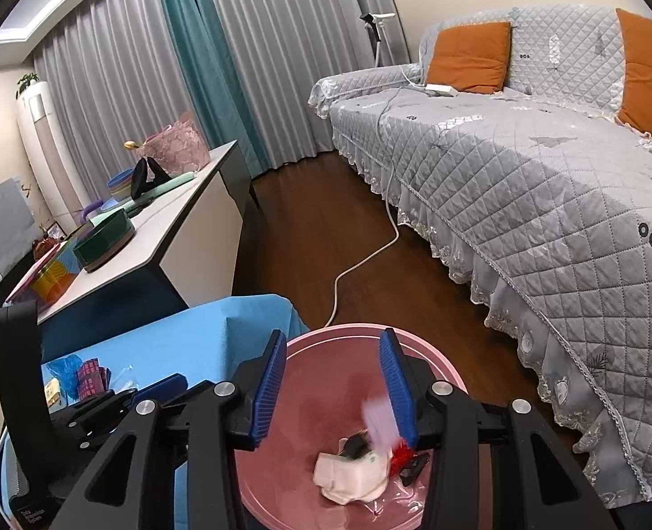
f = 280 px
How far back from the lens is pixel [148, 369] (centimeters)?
29.4 cm or so.
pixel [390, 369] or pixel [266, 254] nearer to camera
Pretty sure it's pixel [390, 369].
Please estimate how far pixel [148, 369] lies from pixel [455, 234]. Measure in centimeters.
approx 60.6 cm
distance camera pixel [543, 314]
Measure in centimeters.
31.2 cm, roughly.
